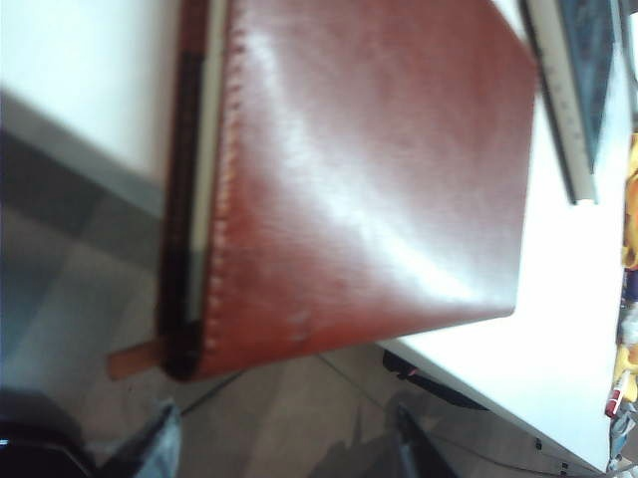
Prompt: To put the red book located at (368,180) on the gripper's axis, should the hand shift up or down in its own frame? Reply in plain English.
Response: In the tool frame, the vertical direction toward the red book located at (368,180) is up.

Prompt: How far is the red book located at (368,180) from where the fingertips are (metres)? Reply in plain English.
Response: The distance from the fingertips to the red book located at (368,180) is 0.071 metres.

